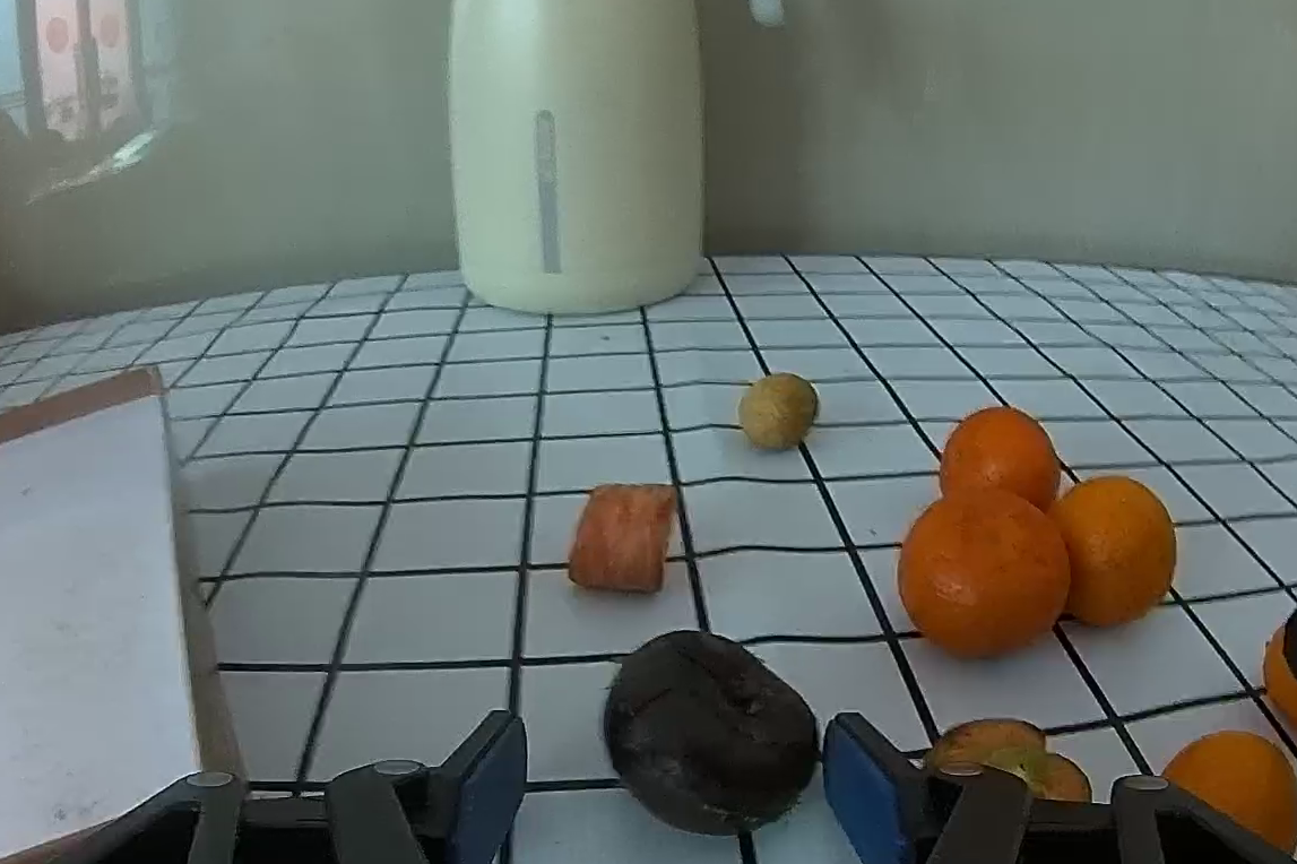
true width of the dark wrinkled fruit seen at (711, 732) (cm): 4.2
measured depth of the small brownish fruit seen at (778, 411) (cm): 27.8
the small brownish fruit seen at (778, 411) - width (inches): 1.1
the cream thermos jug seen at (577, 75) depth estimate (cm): 34.5
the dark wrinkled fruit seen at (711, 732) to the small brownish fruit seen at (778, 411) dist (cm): 15.3
